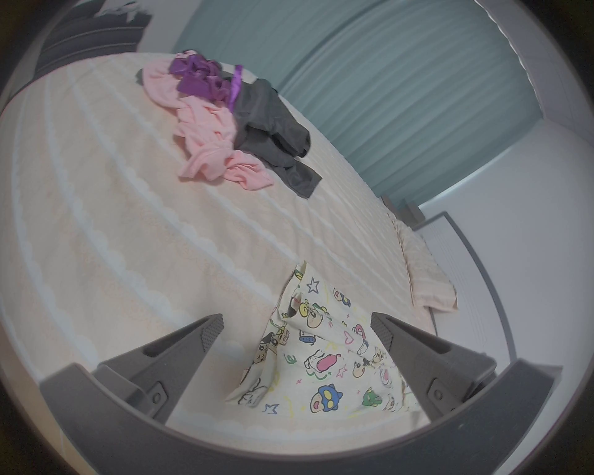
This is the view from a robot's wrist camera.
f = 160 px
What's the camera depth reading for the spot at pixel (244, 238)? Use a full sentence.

The distance from the camera to the spot at pixel (244, 238) is 8.2 inches.

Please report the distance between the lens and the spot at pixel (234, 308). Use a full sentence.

The distance between the lens and the spot at pixel (234, 308) is 6.2 inches.

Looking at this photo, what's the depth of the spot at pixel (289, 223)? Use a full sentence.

As far as I can tell, the spot at pixel (289, 223) is 11.3 inches from the camera.

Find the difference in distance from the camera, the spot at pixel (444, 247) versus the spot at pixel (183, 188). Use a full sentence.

The camera's distance to the spot at pixel (444, 247) is greater than its distance to the spot at pixel (183, 188) by 30.8 inches.

